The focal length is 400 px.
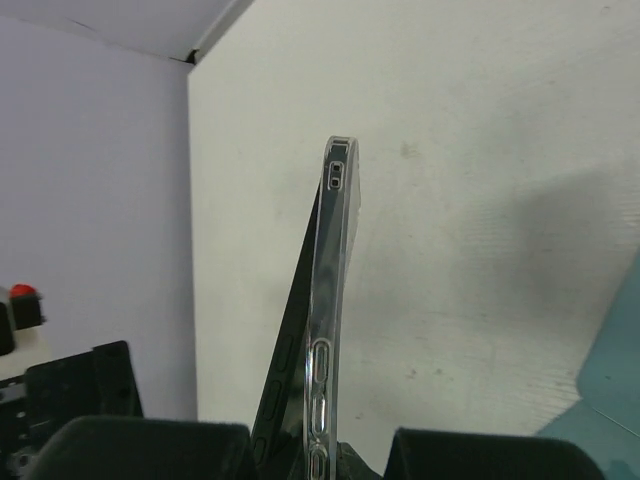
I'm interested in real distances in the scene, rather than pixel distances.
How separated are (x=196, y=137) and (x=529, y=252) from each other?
1.686ft

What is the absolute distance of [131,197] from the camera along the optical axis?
2.179 feet

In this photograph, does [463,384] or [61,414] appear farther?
[463,384]

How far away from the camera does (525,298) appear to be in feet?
0.76

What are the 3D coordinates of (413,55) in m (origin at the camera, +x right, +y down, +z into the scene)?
(0.069, -0.133, 0.284)

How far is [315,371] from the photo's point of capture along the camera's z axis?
102 mm

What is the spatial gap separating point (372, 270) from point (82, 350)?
0.54 m

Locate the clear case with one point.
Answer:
(336, 290)

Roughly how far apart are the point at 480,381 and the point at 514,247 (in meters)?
0.09

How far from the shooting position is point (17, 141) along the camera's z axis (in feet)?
1.87

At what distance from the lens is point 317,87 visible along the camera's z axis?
37.1 centimetres

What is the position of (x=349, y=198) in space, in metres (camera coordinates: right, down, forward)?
(0.009, -0.012, 0.115)

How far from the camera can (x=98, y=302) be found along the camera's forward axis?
2.083 ft

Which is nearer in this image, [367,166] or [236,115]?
[367,166]

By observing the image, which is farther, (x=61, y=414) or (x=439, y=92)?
(x=439, y=92)

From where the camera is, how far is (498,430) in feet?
0.81

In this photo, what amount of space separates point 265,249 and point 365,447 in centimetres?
23.1

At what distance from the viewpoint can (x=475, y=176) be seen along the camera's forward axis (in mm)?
251
